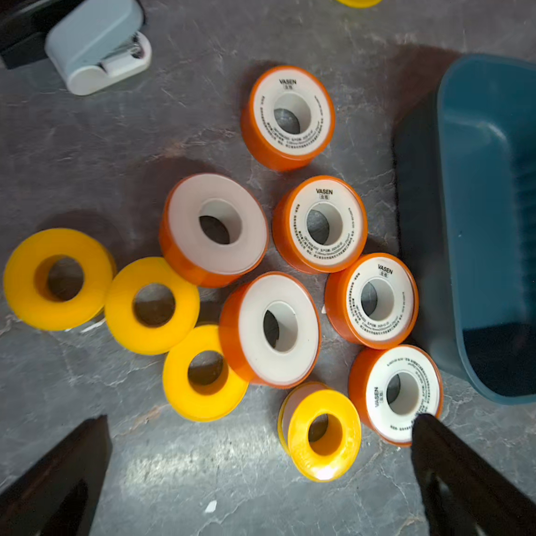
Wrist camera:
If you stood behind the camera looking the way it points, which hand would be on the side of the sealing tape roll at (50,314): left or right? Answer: Left.
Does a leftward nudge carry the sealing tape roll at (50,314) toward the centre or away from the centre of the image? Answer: Away from the centre.
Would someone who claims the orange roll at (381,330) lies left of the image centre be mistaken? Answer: Yes.
